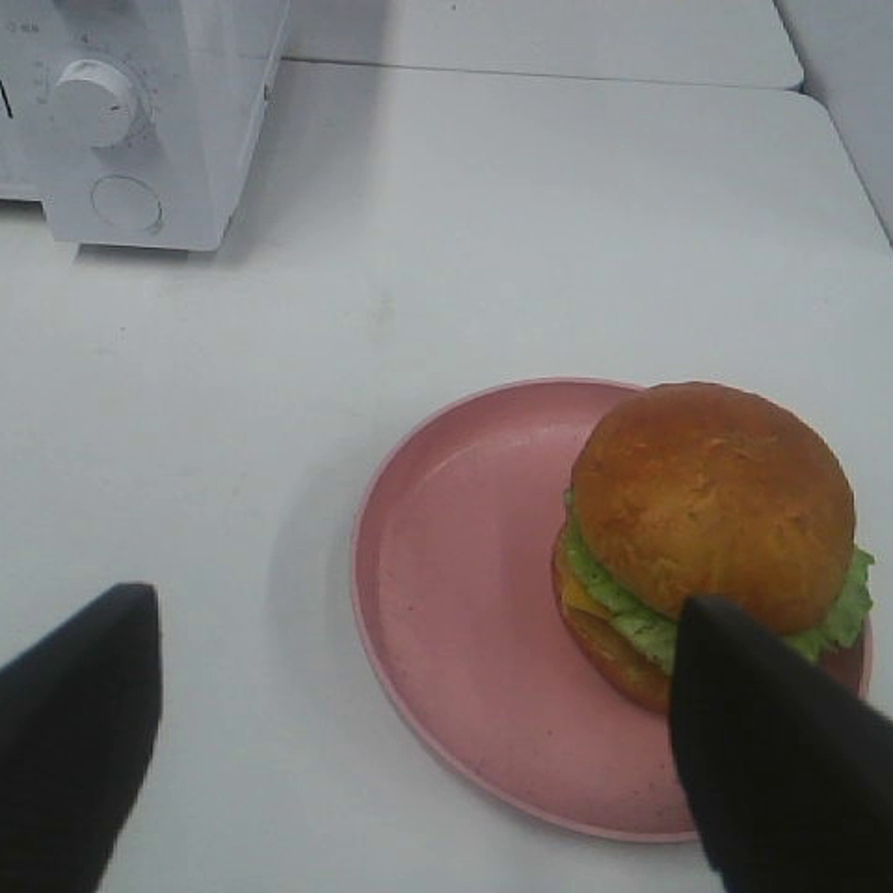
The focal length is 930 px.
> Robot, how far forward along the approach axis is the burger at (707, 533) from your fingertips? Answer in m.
0.176 metres
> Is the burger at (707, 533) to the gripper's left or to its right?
right
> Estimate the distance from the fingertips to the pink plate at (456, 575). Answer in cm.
28.0 centimetres
